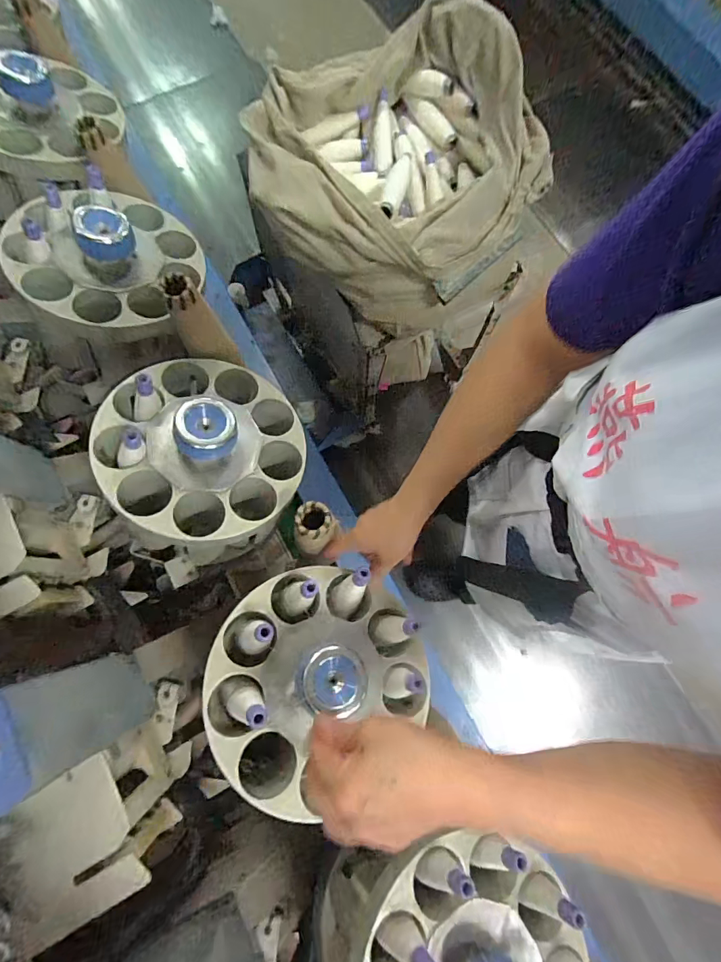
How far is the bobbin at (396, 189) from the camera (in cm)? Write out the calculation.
Edges: (406, 154), (388, 216)
Physical size ≈ 11.8 cm
Apparent size = √((406 − 388)² + (216 − 154)²) = 65 px
Focal length ≈ 430 px
Distance from the camera = focal length × physical size / apparent size = 430 × 11.8 / 65 = 78.1 cm
